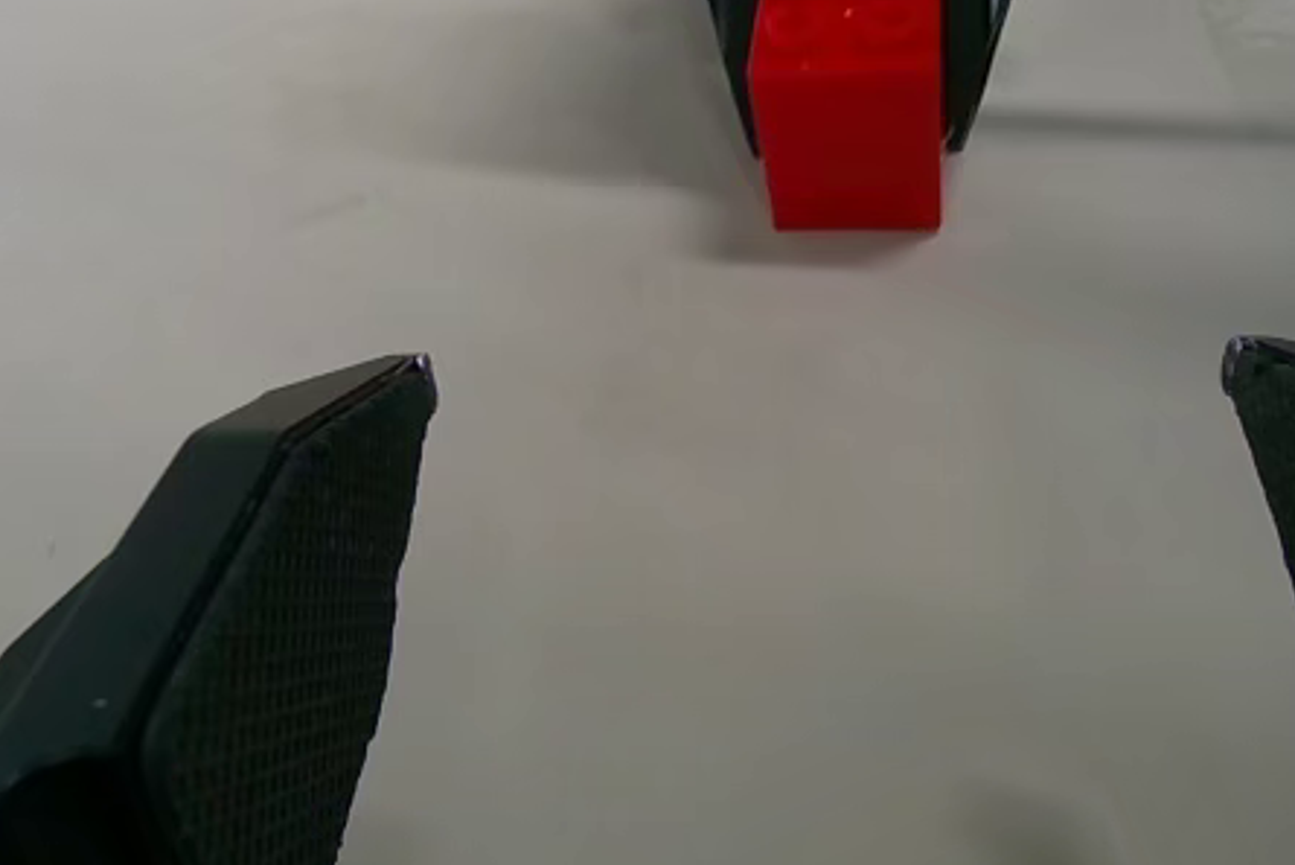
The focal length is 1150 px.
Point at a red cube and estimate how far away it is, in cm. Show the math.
Position in the image: (851, 33)
Edges: (752, 88), (941, 88)
Apparent size = 941 - 752 = 189 px
Actual size ≈ 3.1 cm
Depth = focal length × actual size / apparent size = 1150 × 3.1 / 189 = 18.9 cm
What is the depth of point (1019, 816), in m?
0.128
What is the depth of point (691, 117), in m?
0.230
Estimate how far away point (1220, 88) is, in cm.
23.0
